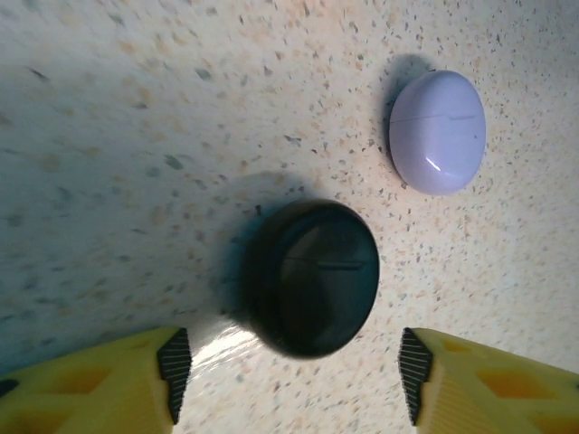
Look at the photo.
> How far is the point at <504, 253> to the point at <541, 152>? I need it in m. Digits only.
0.077
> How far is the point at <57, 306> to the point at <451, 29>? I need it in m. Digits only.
0.189
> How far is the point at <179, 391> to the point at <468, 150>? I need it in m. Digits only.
0.133
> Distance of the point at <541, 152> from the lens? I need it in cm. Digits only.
22.8
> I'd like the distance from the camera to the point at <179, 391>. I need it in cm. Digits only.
9.4
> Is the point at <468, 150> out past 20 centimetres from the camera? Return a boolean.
False
